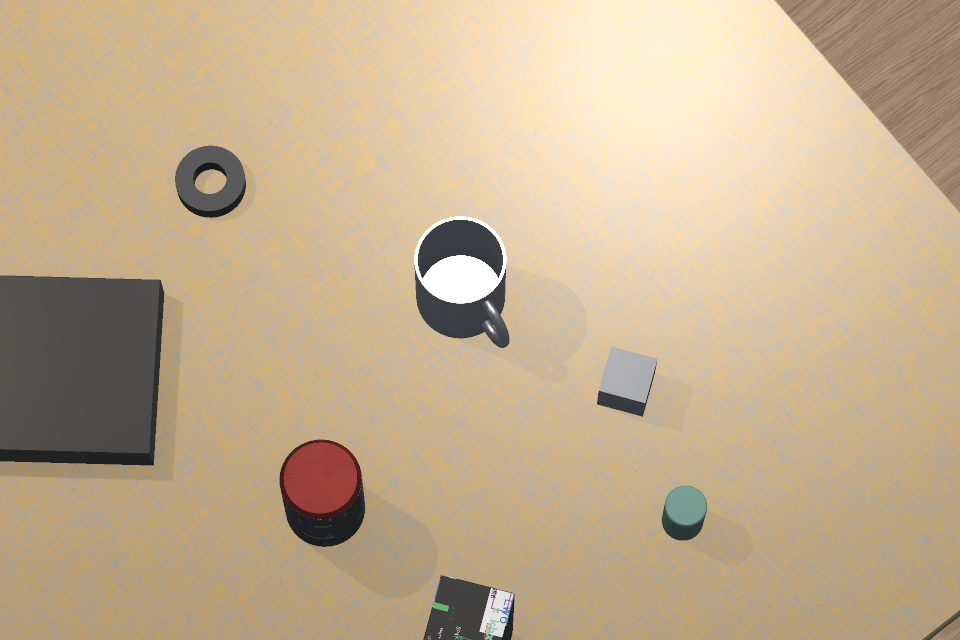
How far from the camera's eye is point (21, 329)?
3093 millimetres

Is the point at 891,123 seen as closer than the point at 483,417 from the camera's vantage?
No

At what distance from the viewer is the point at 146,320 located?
309.6 centimetres

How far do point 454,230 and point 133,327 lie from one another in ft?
1.026

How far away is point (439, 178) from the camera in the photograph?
318.4 cm

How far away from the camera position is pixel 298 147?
10.476ft

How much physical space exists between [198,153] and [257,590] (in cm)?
42.8

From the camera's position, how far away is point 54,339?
3.090 metres

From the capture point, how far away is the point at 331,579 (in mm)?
3061

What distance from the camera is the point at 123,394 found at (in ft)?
10.085

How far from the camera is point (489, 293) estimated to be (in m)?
3.037

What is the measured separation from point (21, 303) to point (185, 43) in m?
0.316

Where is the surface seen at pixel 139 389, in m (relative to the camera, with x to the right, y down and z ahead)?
(-0.315, 0.064, 3.075)

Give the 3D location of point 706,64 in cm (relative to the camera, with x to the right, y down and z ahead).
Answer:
(22.0, -24.8, 322.1)

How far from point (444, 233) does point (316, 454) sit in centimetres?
25.3

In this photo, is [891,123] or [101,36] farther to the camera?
[891,123]

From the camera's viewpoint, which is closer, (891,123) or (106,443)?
(106,443)
